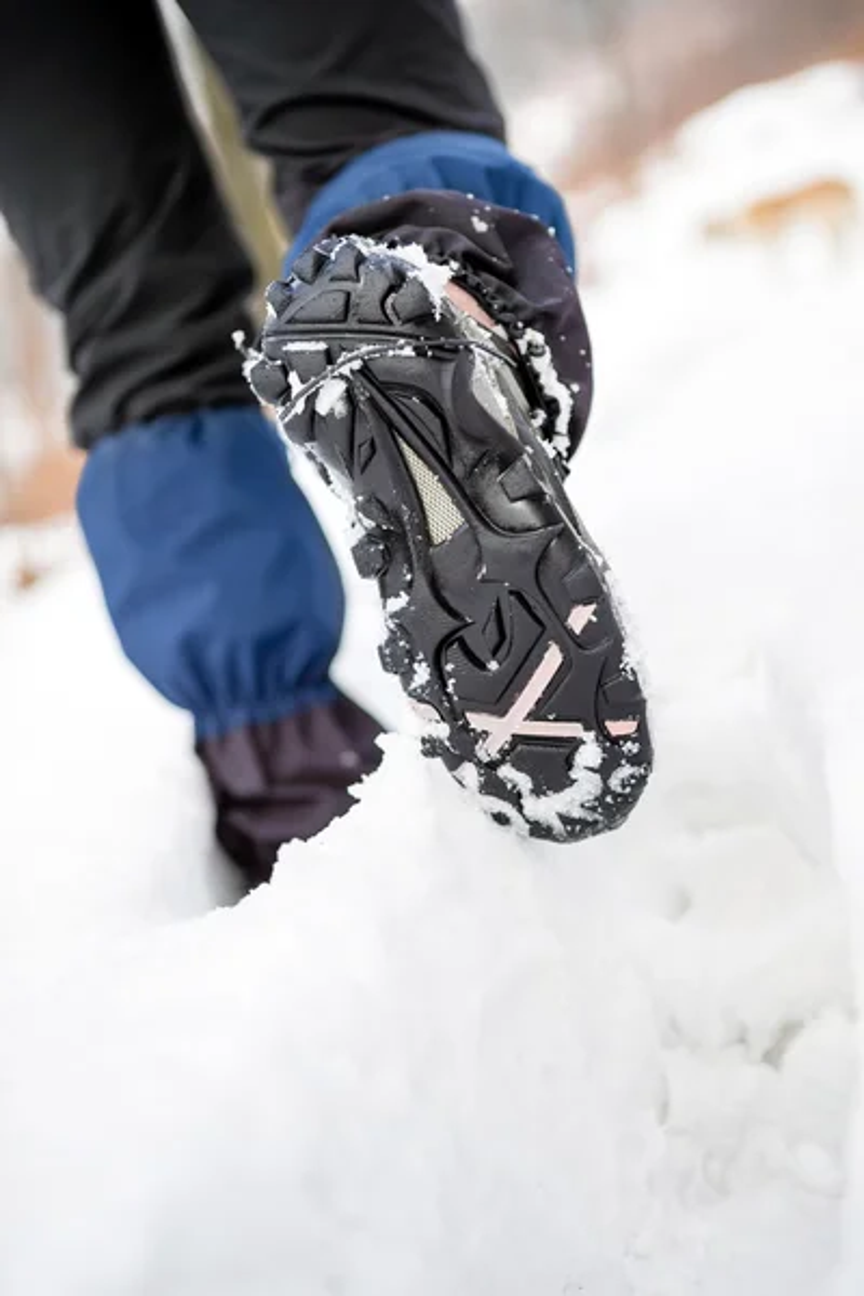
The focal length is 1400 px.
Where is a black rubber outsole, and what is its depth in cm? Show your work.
Location: (463, 536)
Opposite edges: (320, 247), (601, 830)
Apparent size = √((601 − 320)² + (830 − 247)²) = 647 px
Real size ≈ 27.0 cm
Depth = focal length × real size ÷ apparent size = 1400 × 27.0 ÷ 647 = 58.4 cm
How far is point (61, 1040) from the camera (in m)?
0.550
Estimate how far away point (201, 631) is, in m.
0.736
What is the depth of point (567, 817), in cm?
60.6
